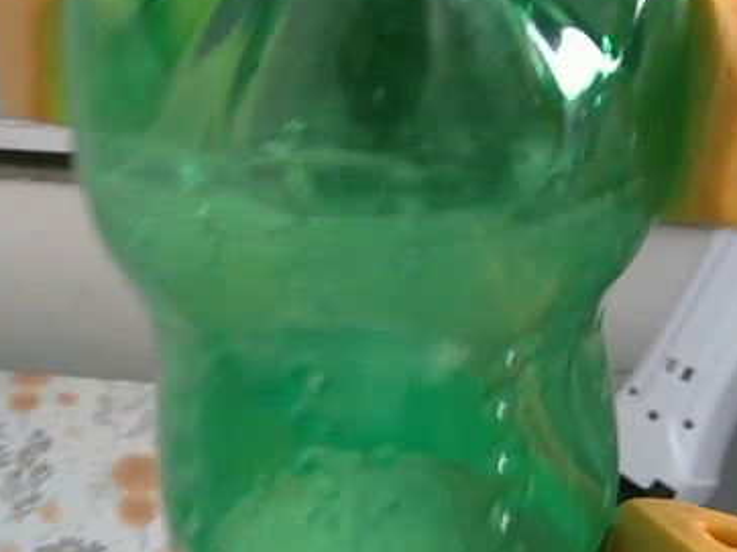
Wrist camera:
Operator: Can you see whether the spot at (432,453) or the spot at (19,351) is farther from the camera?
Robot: The spot at (19,351)
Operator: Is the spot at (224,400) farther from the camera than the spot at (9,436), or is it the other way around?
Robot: The spot at (9,436)
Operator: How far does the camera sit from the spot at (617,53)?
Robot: 0.064 meters
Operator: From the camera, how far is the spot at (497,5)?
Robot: 0.057 meters
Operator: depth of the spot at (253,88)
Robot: 0.059 meters
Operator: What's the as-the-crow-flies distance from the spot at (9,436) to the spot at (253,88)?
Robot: 0.674 meters
